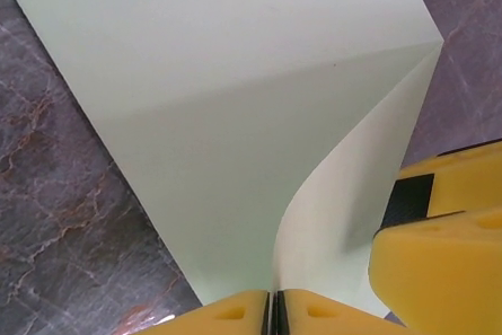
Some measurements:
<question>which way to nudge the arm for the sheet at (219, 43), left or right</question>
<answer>left</answer>
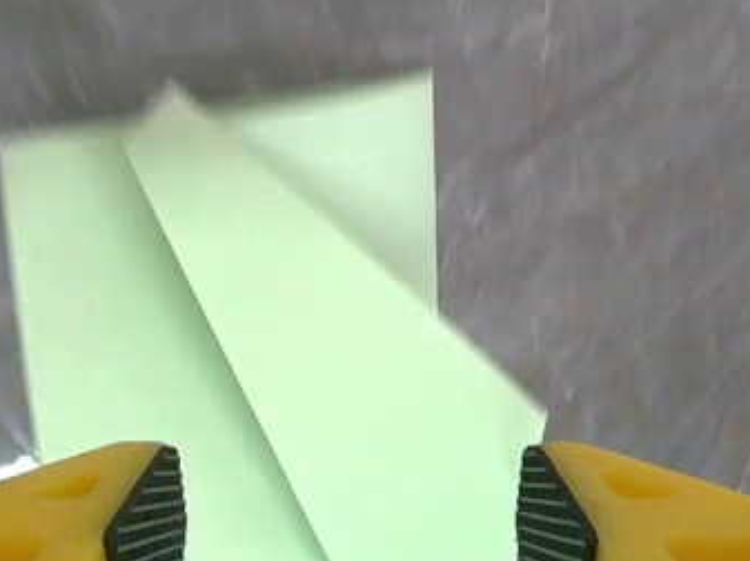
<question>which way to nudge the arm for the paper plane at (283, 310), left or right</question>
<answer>left</answer>
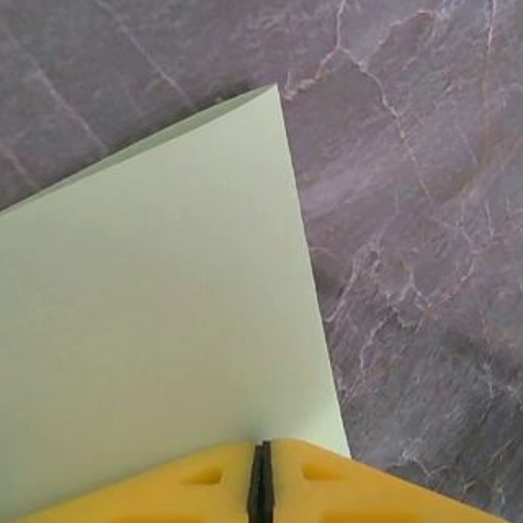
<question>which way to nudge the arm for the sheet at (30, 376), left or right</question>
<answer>left</answer>
